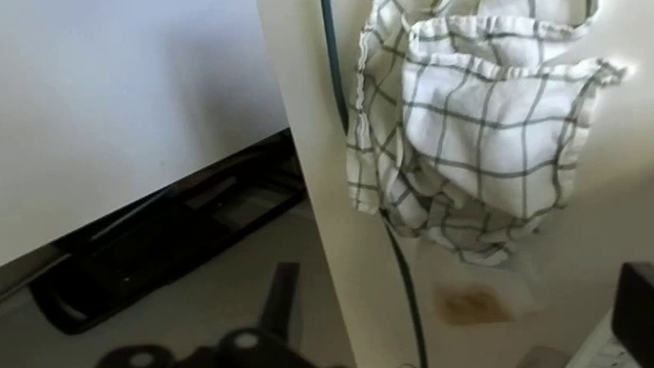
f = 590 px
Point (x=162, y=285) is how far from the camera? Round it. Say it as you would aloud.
one hundred eighty-four centimetres
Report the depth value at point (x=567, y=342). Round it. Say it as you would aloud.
fifty-two centimetres
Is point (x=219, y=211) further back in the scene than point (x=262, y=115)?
yes
